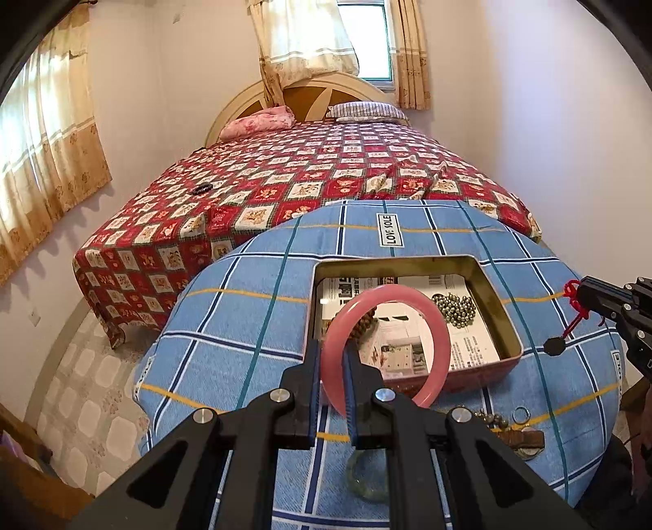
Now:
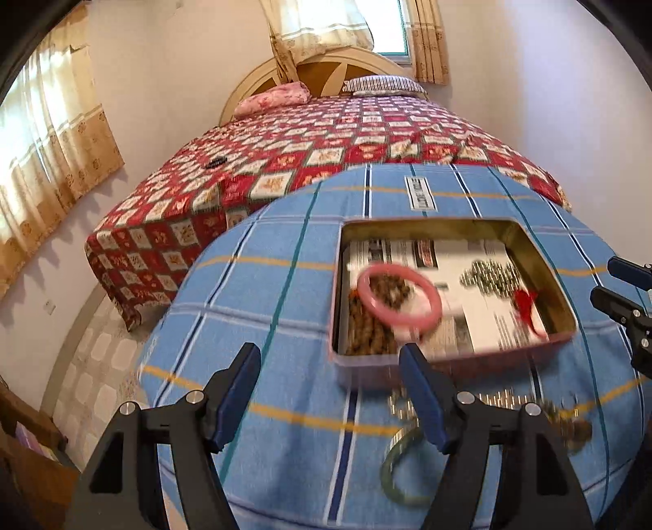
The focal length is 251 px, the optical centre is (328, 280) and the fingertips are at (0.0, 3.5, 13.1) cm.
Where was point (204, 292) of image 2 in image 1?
[195, 320]
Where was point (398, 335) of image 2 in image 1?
[362, 360]
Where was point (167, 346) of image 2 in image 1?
[163, 366]
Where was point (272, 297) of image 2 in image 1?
[255, 327]
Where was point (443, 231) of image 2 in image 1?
[407, 268]
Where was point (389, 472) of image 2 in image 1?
[353, 471]
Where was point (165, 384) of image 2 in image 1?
[164, 400]
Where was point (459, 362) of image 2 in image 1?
[409, 382]
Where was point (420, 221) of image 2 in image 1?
[385, 260]
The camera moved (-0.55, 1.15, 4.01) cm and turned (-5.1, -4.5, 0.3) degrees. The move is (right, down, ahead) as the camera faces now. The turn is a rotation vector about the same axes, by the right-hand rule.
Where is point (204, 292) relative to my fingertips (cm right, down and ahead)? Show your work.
Match in image 1: (195, 320)
Lens distortion: too large to triangulate
Estimated depth: about 25.6 cm
Right of the camera: about -13.8 cm
Down from the camera: about 1.3 cm
From the fingertips = (right, down, depth) - fingertips = (-13.8, 1.3, 25.6) - (0.0, 3.5, 13.1) = (-13.8, -2.2, 12.5) cm
Between the fingers? no
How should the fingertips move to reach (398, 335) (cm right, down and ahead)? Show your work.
Match in image 1: (362, 360)
Lens distortion: too large to triangulate
Estimated depth: about 19.1 cm
Right of the camera: about 5.6 cm
Down from the camera: about 4.4 cm
From the fingertips = (right, down, depth) - fingertips = (5.6, 4.4, 19.1) - (0.0, 3.5, 13.1) = (5.6, 0.9, 6.0) cm
Between the fingers? no
